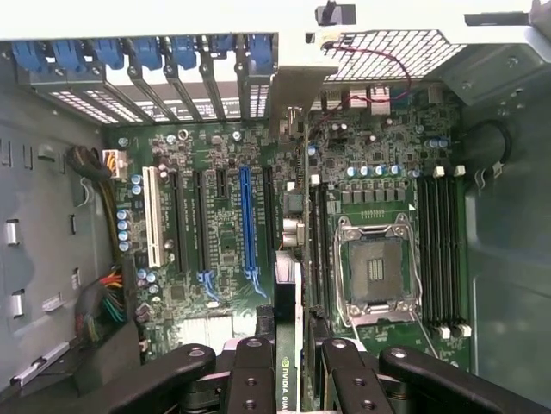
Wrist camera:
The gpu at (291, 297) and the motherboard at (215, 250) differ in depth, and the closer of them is the gpu.
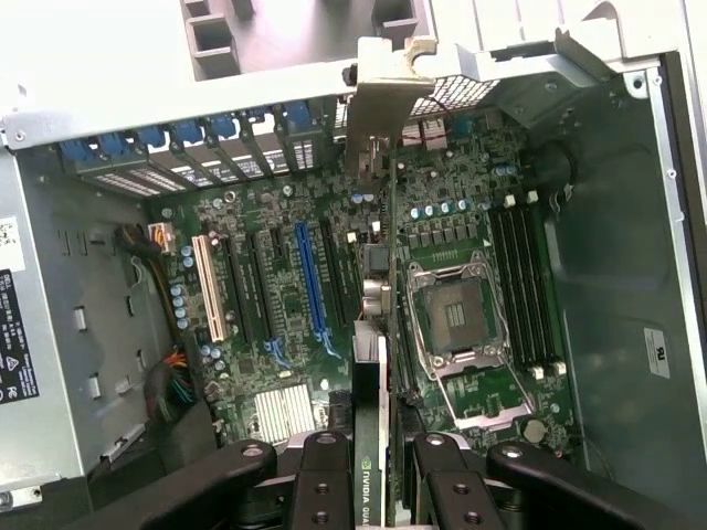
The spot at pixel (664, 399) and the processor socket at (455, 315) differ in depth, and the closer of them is the spot at pixel (664, 399).
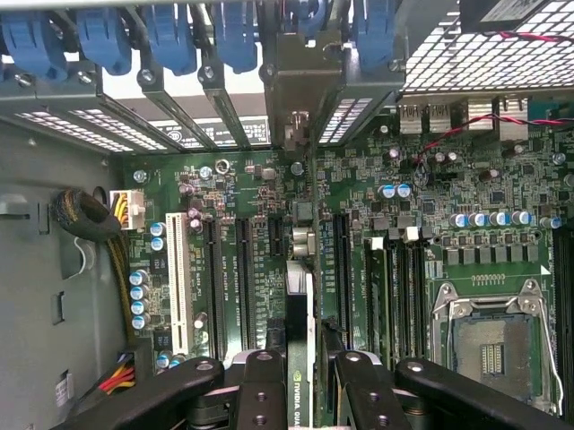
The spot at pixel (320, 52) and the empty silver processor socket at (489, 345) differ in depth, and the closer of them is the spot at pixel (320, 52).
